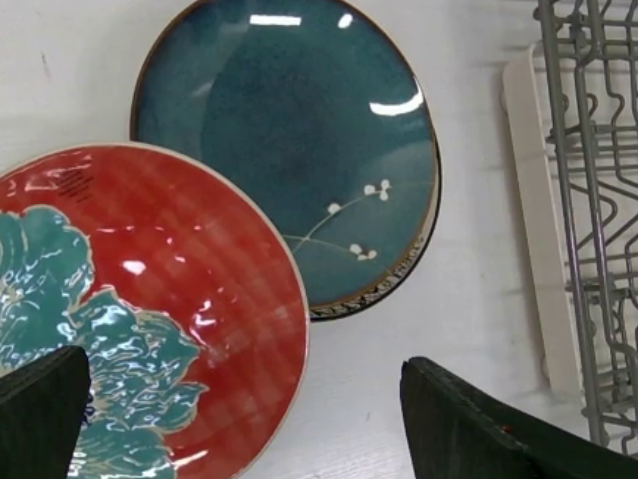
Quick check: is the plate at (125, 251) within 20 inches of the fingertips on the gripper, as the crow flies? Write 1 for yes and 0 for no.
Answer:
1
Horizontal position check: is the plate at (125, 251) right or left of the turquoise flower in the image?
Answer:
right
